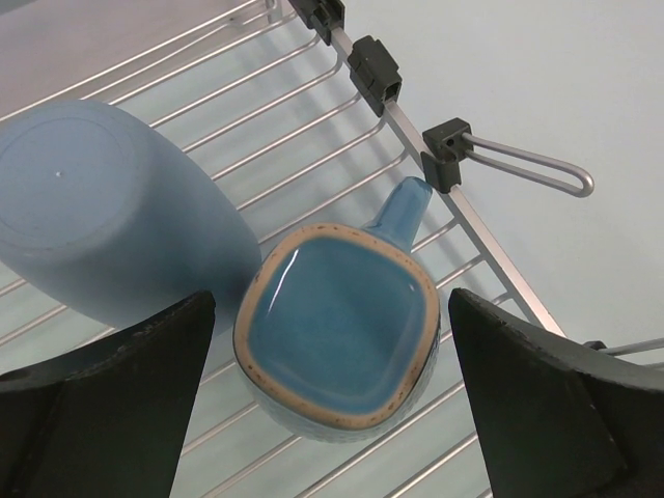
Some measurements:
1. Where the dish rack at (247, 88) currently is, that's where the blue handled mug at (337, 329) should go; what's the move in the camera's left/right, up/down and forward/back directions? (in inches) No need to be exact. Use signs: + is right and up and forward.
-3, +5, +7
2. Compared with the pale blue cup at (116, 225), is the dish rack at (247, 88) farther from the camera or closer to it?
farther
3. Does the blue handled mug at (337, 329) have a width smaller than 3 in? True or false?
True.
4. So in this shot, is the blue handled mug at (337, 329) right or left of the pale blue cup at (116, 225)?
right
5. Tell me whether the dish rack at (247, 88) needs to go down or up in the image to reach the pale blue cup at (116, 225).
down
